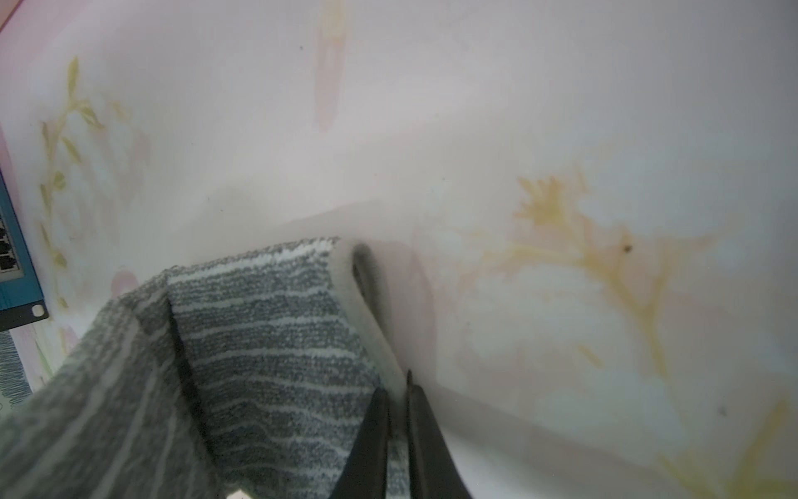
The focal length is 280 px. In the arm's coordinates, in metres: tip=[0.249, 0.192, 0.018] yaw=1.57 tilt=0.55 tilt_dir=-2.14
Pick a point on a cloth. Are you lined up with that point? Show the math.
Cloth: at (217, 380)
Where the gripper would land: (406, 391)
Gap right in the picture ≈ -0.083 m
Gap up in the picture ≈ -0.011 m (measured in the arm's xy plane; from this camera angle, the point appears above the landing spot)
Picture right, in the arm's axes = (cos(yaw), sin(yaw)) = (cos(1.57), sin(1.57)) = (0.001, 1.000)
Picture up, in the arm's axes = (-sin(yaw), cos(yaw)) = (-1.000, 0.001)
Move = gap right · picture right + gap up · picture up = -0.083 · (0.001, 1.000) + (-0.011) · (-1.000, 0.001) = (0.011, -0.083) m
New position = tip + move = (0.249, 0.192) + (0.011, -0.083) = (0.260, 0.109) m
Length of the move = √(0.011² + (-0.083)²) = 0.084 m
Lined up (within 0.02 m)? 0.084 ≥ 0.02, so no
